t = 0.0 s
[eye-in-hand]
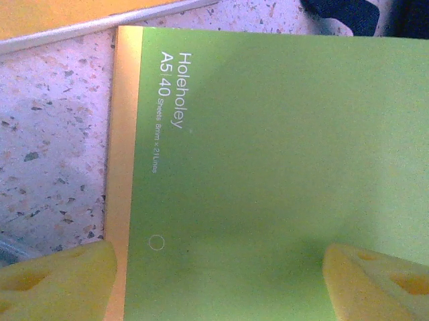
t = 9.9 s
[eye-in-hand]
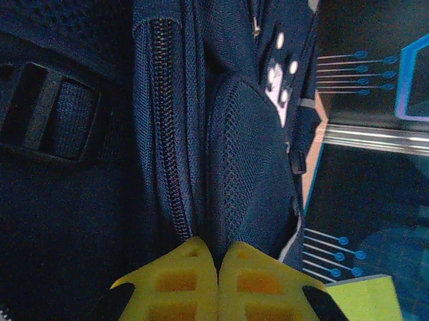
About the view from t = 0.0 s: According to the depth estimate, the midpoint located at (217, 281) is 0.098 meters from the camera.
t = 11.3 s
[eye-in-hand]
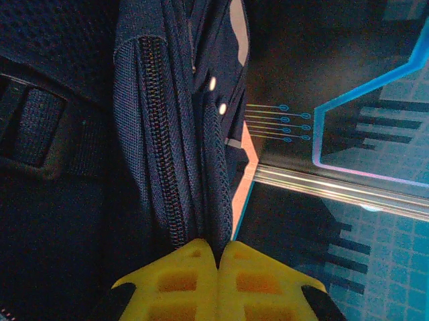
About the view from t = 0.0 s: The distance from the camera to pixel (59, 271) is 0.068 meters.
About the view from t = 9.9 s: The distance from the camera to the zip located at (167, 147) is 0.086 meters.
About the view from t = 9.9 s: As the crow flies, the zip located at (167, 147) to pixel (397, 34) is 0.410 meters.
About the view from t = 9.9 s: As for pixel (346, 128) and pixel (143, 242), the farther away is pixel (346, 128).
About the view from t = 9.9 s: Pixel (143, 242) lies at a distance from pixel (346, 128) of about 0.656 meters.
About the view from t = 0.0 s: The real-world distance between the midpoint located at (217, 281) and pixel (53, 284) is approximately 0.056 meters.
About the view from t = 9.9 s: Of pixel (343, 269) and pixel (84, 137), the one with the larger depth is pixel (343, 269).
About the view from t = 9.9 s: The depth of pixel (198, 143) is 0.091 meters.
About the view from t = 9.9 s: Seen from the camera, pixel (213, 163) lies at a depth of 0.091 meters.
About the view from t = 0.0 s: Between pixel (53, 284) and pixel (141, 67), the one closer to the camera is pixel (53, 284).
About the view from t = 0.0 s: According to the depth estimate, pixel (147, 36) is 0.096 meters from the camera.
